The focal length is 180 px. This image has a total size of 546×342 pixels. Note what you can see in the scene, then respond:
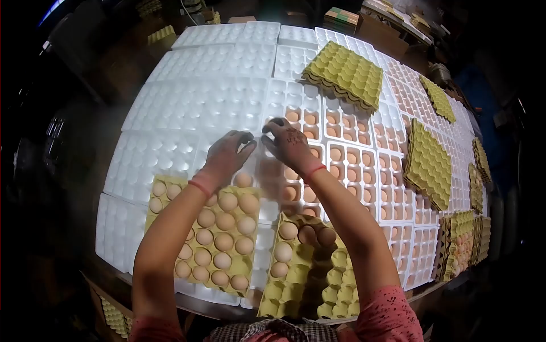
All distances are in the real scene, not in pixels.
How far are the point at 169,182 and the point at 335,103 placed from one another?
1.915 ft

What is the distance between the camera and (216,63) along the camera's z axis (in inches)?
24.32

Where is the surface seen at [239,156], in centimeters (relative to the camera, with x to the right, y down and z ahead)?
(-5.2, -2.4, 34.4)

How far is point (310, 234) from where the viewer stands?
0.37 m

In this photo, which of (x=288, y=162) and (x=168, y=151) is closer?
(x=288, y=162)

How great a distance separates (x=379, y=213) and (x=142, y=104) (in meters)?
0.95

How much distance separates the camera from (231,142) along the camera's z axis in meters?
0.35

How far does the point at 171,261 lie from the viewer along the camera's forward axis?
235 millimetres

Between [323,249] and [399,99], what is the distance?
2.525 ft

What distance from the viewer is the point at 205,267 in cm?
35.2

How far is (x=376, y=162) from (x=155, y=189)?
26.39 inches

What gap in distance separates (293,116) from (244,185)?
0.28 meters

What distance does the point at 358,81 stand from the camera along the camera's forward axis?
506 mm

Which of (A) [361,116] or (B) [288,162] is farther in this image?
(A) [361,116]

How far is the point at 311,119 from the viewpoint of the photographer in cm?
55.5

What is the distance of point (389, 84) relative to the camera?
2.045ft

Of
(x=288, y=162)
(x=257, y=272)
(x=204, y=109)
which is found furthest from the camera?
(x=204, y=109)

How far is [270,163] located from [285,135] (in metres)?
0.14

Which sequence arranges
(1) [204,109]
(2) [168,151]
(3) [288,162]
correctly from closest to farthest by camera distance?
(3) [288,162], (2) [168,151], (1) [204,109]

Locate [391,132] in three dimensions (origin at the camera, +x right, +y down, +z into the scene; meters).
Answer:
(0.489, -0.141, 0.540)

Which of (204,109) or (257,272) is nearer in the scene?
(257,272)

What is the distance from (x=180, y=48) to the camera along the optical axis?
666 millimetres

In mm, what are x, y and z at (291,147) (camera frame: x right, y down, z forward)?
(51, -42, 345)
